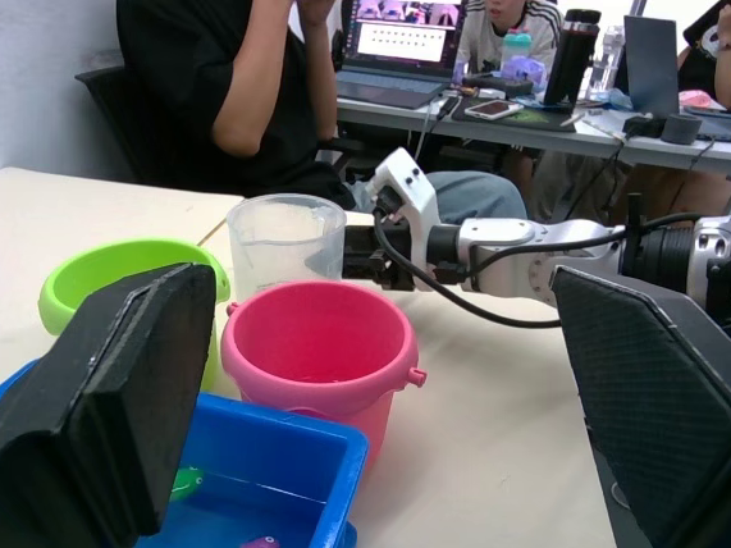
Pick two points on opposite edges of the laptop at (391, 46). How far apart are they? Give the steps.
Physical size ≈ 29.9 cm
Edges: (346, 38), (455, 58)
Size in the image = sqrt((455 - 346)^2 + (58 - 38)^2) = 111 px
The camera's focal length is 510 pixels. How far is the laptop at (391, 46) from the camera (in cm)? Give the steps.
Distance = focal length * physical size / size in the image = 510 * 29.9 / 111 = 137.4 cm
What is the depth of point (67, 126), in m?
0.829
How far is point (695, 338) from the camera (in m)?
0.065
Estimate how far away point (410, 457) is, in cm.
33.1
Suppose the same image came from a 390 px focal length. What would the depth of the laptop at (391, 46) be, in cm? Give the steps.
Distance = focal length * physical size / size in the image = 390 * 29.9 / 111 = 105.1 cm
